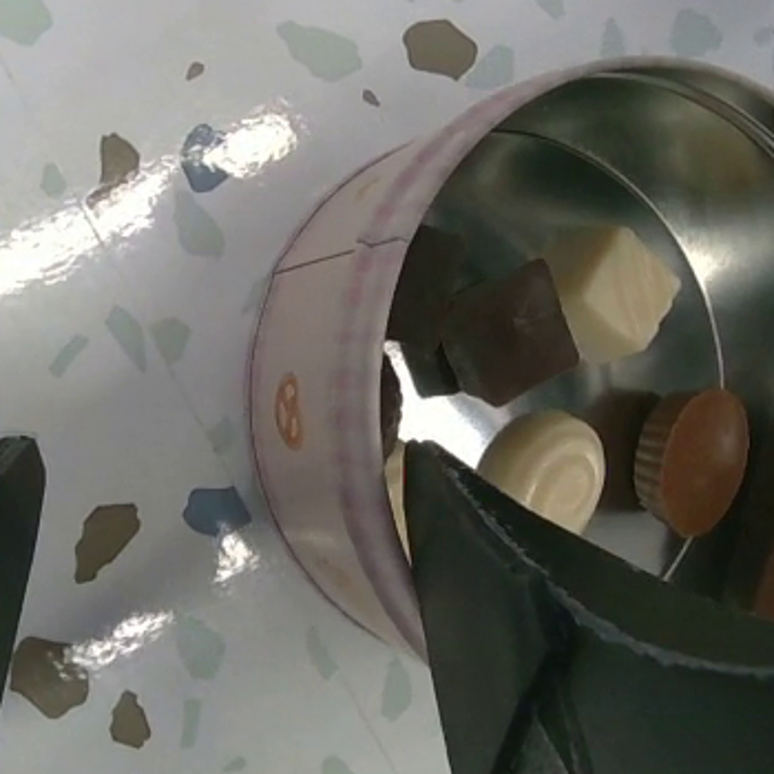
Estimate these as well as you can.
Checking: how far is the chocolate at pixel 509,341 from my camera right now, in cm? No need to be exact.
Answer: 18 cm
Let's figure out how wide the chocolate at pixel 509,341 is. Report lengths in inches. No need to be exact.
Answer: 1 in
